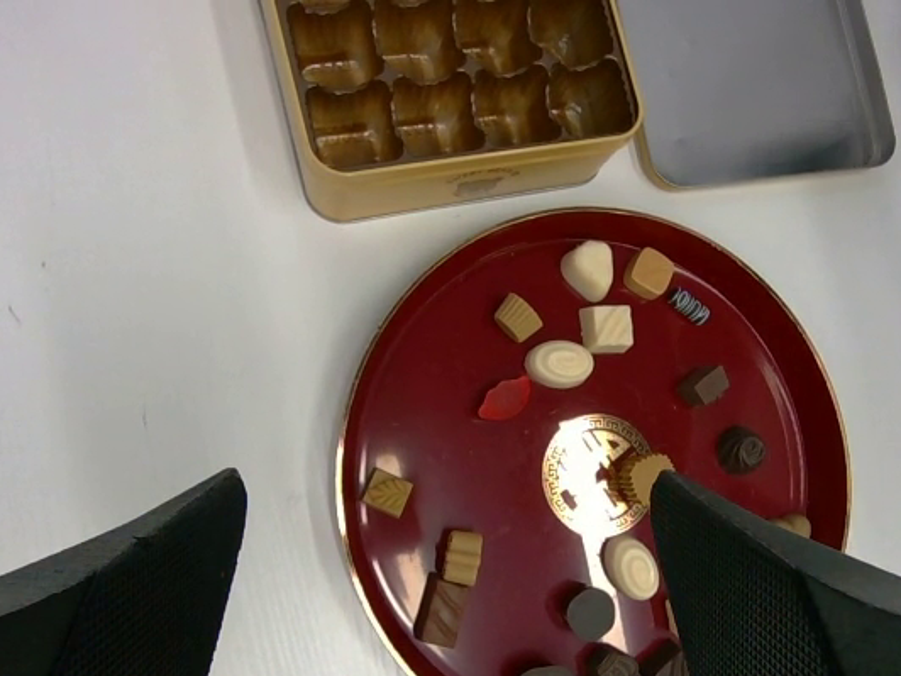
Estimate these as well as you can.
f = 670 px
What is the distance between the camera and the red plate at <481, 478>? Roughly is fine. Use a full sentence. From where the picture was taken, the red plate is about 37 cm away.
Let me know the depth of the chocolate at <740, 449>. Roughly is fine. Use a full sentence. Along the camera's viewing axis, the chocolate at <740, 449> is 39 cm out.
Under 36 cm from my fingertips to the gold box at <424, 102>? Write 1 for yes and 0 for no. 1
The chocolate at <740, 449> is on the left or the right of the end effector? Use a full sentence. Relative to the end effector, the chocolate at <740, 449> falls on the right.
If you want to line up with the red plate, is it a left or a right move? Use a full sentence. To bring the tool in line with the red plate, nudge it right.
